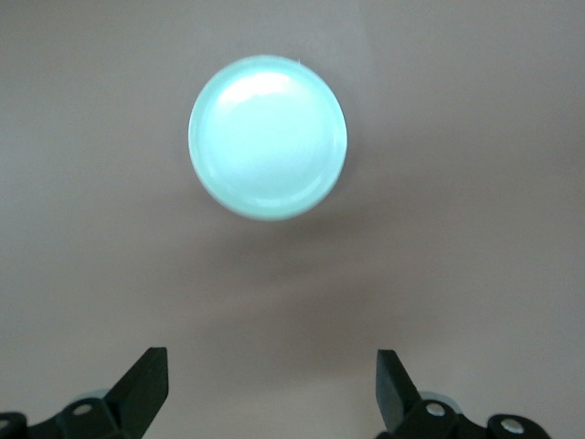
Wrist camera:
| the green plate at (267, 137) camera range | 43 cm |
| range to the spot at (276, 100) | 41 cm |
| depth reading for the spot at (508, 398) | 56 cm |
